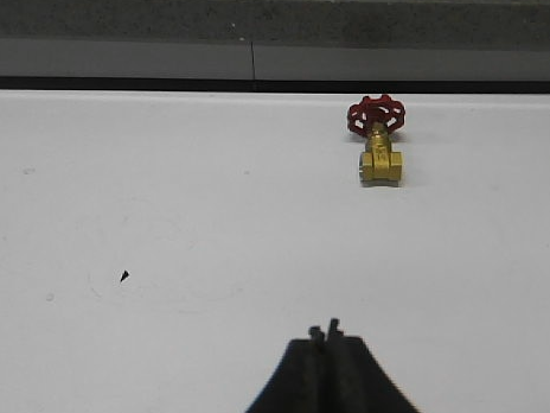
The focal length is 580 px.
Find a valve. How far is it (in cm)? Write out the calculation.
Location: (372, 118)
Edges: (376, 99), (376, 184)
Span in the image = 184 - 99 = 85 px
Physical span ≈ 7.3 cm
Distance from the camera = focal length × physical span / span in the image = 580 × 7.3 / 85 = 49.8 cm
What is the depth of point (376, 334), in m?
0.397
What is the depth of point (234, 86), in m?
0.575
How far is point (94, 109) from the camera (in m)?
0.548
